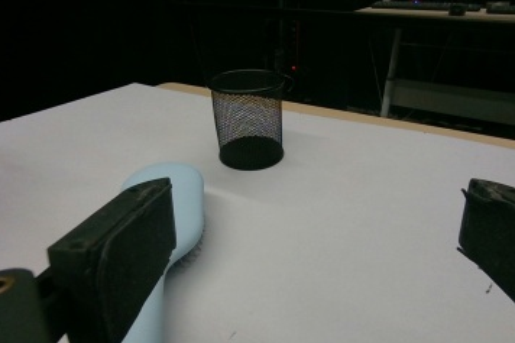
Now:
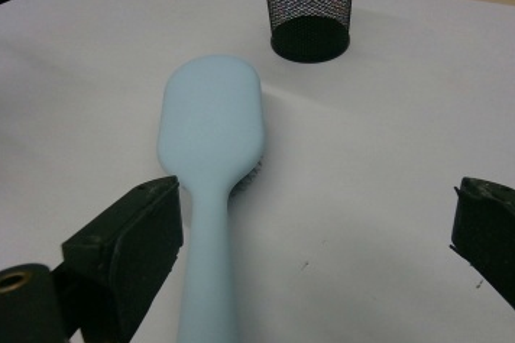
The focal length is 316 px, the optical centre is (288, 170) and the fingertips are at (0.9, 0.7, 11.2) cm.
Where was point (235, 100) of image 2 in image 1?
[179, 194]
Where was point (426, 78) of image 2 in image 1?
[343, 179]
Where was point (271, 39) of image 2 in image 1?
[219, 154]
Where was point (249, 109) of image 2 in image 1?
[191, 201]
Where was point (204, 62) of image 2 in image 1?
[157, 167]
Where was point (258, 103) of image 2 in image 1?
[200, 197]
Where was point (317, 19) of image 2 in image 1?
[258, 138]
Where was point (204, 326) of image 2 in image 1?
out of view
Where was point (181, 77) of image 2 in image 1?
[136, 177]
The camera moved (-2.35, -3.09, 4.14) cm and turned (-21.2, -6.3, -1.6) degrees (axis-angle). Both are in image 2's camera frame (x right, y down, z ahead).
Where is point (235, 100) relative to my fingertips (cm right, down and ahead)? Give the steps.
In image 1: (179, 194)
Lens distortion: small
With the camera's turn undone = (179, 194) rotated by (21.2, 6.3, 1.6) degrees = (214, 73)
Shift in y = 73 - 100 = -27 px
Pixels from centre = 73 - 170 = -97 px
Depth = (focal length * move down - pixels from centre * move ahead) / shift = (316 * (-3.09) - (-97) * 4.14) / (-27) = (-976.44 - (-401.58)) / (-27) = -574.86 / (-27) = 21.3 cm
Right of the camera = (x - centre x) * depth / focal length = (235 - 288) * 21.3 / 316 = -3.6 cm
Down from the camera = (y - centre y) * depth / focal length = (100 - 170) * 21.3 / 316 = -4.7 cm
Offset = (right, down, depth) - fingertips = (-3.6, -4.7, 21.3) - (0.9, 0.7, 11.2) = (-4.5, -5.4, 10.1) cm
Would the fingertips close on that exact spot? no
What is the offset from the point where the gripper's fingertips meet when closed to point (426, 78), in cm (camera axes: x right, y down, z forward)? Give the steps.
In image 1: (343, 179)
Lens distortion: small
With the camera's turn undone = (343, 179) rotated by (21.2, 6.3, 1.6) degrees = (386, 58)
Shift in x = 386 - 426 = -40 px
Pixels from centre = 386 - 288 = 98 px
Depth = (focal length * move right - pixels from centre * move ahead) / shift = (316 * (-2.35) - 98 * 4.14) / (-40) = (-742.6 - 405.72) / (-40) = -1148.32 / (-40) = 28.7 cm
Right of the camera = (x - centre x) * depth / focal length = (426 - 288) * 28.7 / 316 = 12.5 cm
Down from the camera = (y - centre y) * depth / focal length = (78 - 170) * 28.7 / 316 = -8.4 cm
Offset = (right, down, depth) - fingertips = (12.5, -8.4, 28.7) - (0.9, 0.7, 11.2) = (11.6, -9.1, 17.5) cm
Would the fingertips close on that exact spot? no
